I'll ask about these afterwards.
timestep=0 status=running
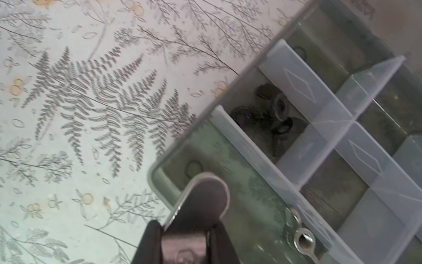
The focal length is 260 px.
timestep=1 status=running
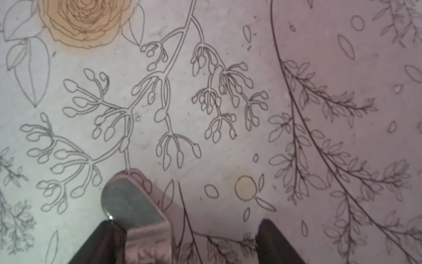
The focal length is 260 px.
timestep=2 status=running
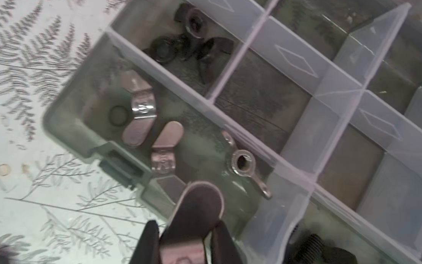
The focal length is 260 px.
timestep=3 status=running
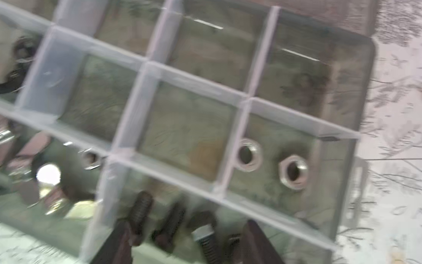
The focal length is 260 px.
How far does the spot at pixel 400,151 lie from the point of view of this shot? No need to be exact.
That's 232 mm.
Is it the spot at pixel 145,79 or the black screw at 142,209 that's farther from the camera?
The black screw at 142,209 is further.
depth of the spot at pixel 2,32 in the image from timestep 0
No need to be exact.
It's about 203 mm away.
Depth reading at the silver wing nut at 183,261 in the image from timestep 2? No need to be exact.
Estimated at 84 mm.
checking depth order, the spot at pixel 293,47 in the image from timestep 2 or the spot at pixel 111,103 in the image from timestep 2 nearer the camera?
The spot at pixel 293,47 in the image from timestep 2, I think.
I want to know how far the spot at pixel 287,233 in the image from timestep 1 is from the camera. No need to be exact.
Its depth is about 113 mm.
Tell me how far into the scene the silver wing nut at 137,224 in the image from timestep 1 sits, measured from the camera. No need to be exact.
96 mm, roughly.
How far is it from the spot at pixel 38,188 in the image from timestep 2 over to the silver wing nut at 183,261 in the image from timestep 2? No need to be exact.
Looks like 156 mm.
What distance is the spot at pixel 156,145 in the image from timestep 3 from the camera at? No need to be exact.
221 mm or so.
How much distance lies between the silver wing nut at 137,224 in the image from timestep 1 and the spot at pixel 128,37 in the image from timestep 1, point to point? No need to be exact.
About 67 mm.
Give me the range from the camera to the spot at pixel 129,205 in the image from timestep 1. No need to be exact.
About 97 mm.
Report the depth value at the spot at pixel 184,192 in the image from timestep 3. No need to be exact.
About 220 mm.
